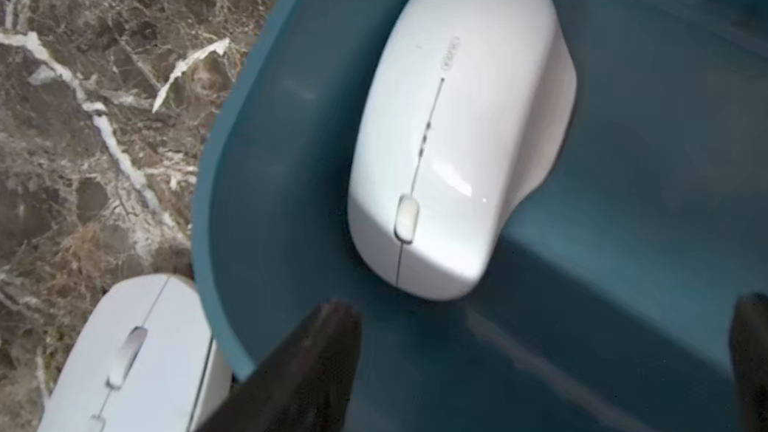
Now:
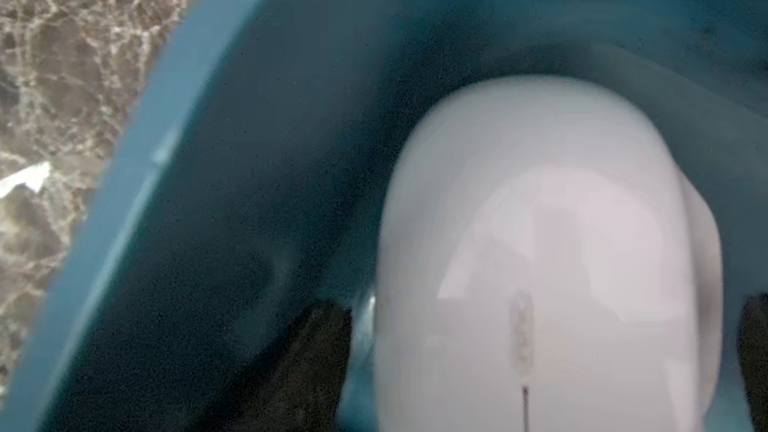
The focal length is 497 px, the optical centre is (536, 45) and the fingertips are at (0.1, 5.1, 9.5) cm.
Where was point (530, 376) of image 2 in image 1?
[447, 73]
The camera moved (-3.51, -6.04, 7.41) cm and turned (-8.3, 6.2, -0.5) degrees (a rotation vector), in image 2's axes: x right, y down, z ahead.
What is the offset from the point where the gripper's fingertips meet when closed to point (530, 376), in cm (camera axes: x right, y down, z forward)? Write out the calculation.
Match in image 1: (447, 73)
Lens distortion: small
Without the rotation = (447, 73) rotated by (8.3, -6.2, 0.5) degrees = (390, 0)
Disparity in y = 0 - 376 = -376 px
Pixels from centre = 0 - 45 = -45 px
Depth = (focal length · move down - pixels from centre · move ahead) / disparity = (497 · (-6.04) - (-45) · 7.41) / (-376) = (-3001.88 - (-333.45)) / (-376) = -2668.43 / (-376) = 7.1 cm
Right of the camera ≈ -0.1 cm
Down from the camera ≈ 4.4 cm
From the fingertips = (right, down, depth) - fingertips = (-0.1, 4.4, 7.1) - (0.1, 5.1, 9.5) = (-0.2, -0.7, -2.4) cm
Between the fingers? maybe
